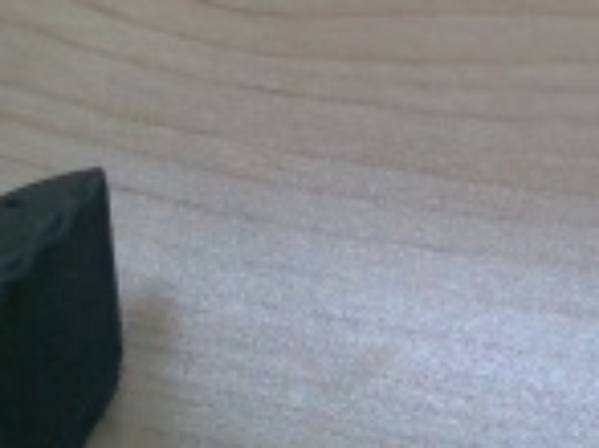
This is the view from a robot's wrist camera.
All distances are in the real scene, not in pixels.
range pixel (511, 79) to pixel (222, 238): 45 mm.
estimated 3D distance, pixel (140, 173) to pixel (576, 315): 58 mm.
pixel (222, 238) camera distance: 112 mm.
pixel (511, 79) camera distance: 119 mm.
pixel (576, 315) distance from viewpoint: 104 mm.
